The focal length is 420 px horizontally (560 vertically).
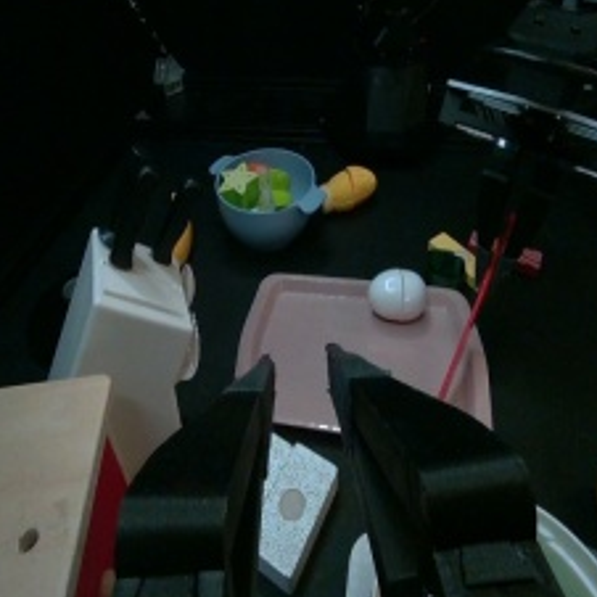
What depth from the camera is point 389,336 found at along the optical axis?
0.418 meters

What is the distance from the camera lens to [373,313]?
1.438ft

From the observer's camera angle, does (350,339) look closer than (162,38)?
Yes

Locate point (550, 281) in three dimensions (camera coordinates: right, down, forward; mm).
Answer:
(285, -15, 467)

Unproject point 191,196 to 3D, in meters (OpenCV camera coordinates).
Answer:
(-0.076, -0.054, 0.293)

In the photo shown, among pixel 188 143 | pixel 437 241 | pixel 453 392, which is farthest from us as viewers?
pixel 188 143

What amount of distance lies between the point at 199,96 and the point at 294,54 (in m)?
0.199

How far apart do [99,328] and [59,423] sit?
53mm

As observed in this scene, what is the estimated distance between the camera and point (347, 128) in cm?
68.8

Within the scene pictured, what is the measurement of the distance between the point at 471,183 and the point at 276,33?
1.472 feet

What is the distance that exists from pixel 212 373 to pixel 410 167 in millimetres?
395

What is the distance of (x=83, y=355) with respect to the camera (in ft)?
0.834

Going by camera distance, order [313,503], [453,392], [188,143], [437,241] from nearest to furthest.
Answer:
[313,503] < [453,392] < [437,241] < [188,143]

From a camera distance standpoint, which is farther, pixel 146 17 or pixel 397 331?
pixel 146 17

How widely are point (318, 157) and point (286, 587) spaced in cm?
50.4

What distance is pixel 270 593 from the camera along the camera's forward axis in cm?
27.7

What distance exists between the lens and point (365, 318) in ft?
1.427

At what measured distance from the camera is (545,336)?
0.417m

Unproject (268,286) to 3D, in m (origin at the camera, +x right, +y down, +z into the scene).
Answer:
(-0.033, -0.010, 0.454)

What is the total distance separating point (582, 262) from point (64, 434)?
1.757 ft

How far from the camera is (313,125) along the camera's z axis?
717 millimetres

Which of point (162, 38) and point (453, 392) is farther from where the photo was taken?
point (162, 38)

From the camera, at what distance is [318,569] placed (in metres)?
0.286
